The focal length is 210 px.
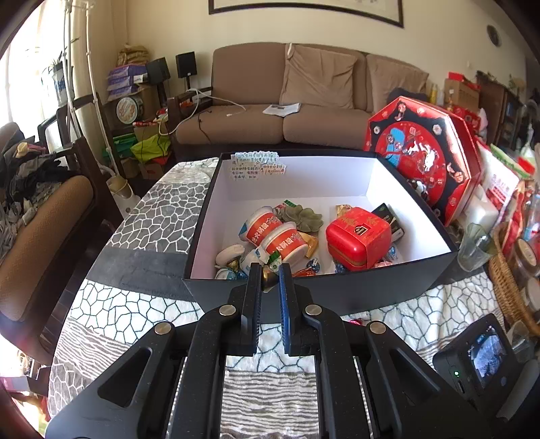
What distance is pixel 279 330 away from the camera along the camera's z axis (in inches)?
9.73

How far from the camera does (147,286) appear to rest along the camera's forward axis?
0.29 meters

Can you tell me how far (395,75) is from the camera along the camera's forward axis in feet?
3.54

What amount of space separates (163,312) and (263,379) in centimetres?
17.5

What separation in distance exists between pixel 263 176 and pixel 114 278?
0.36 meters

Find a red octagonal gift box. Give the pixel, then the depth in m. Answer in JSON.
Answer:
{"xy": [422, 152], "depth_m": 0.284}

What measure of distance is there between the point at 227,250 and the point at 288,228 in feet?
0.31

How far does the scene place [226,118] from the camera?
1.03 m

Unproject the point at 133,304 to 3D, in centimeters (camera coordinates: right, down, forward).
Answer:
(-22.1, 14.2, 26.7)

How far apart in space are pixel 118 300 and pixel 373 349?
0.38m

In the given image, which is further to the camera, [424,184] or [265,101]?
[265,101]

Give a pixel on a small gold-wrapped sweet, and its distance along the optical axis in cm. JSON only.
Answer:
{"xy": [269, 283], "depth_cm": 13.2}

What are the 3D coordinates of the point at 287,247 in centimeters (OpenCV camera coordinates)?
(2.6, 4.1, 28.4)

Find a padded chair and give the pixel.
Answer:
(37, 236)

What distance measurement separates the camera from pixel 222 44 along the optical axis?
124.7 centimetres

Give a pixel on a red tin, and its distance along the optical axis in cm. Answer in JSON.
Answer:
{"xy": [358, 236], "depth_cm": 25.9}

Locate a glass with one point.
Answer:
[474, 247]

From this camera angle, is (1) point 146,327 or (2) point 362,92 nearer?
(1) point 146,327

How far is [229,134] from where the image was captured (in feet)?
3.35

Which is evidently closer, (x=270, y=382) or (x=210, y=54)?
(x=270, y=382)

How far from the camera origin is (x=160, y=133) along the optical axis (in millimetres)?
1112

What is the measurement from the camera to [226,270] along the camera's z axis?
0.939ft

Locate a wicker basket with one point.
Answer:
[510, 280]
